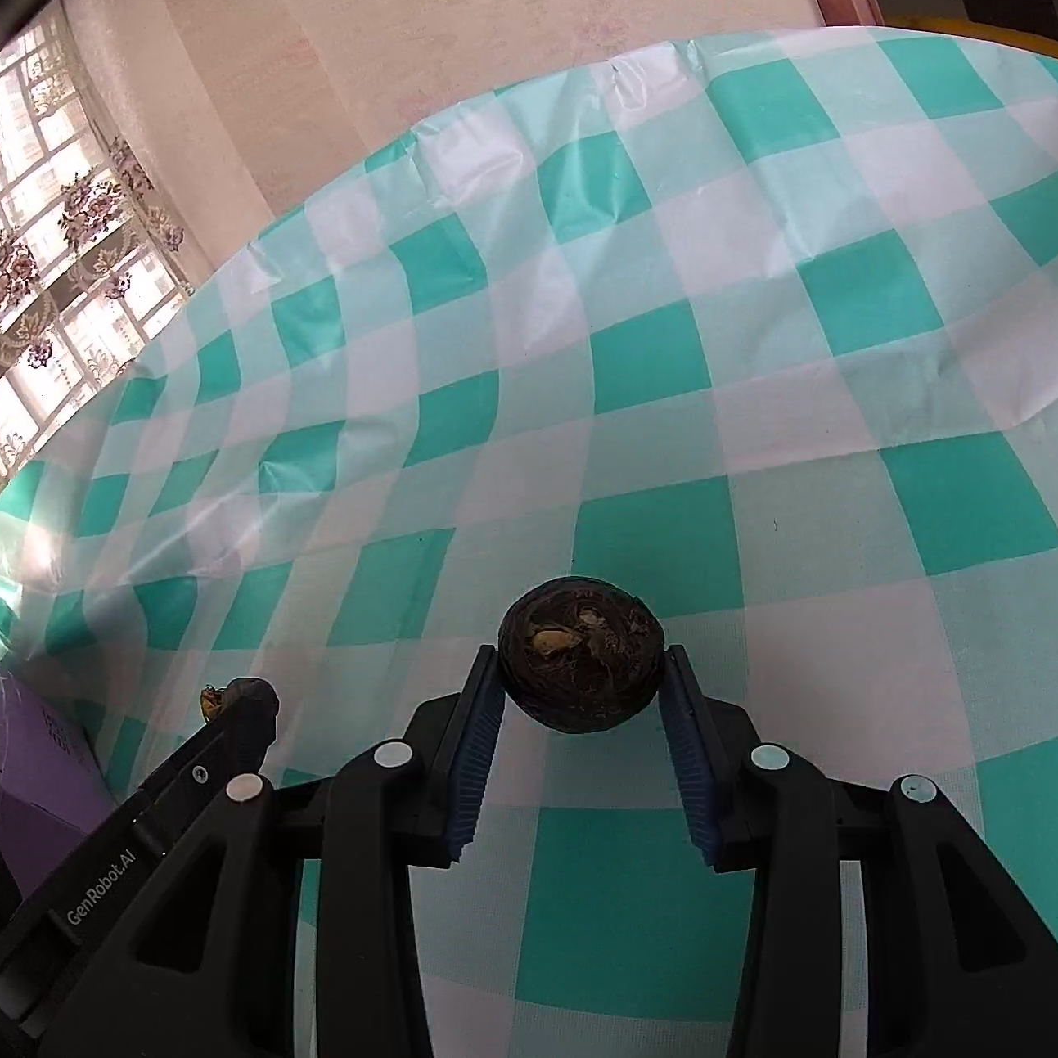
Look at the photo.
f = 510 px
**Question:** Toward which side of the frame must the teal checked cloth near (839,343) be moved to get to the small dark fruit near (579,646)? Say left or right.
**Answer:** left

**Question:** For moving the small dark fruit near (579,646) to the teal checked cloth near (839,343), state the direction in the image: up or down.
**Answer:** up

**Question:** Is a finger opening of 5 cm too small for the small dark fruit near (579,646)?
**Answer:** nope

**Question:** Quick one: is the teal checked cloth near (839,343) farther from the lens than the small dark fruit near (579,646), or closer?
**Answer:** farther

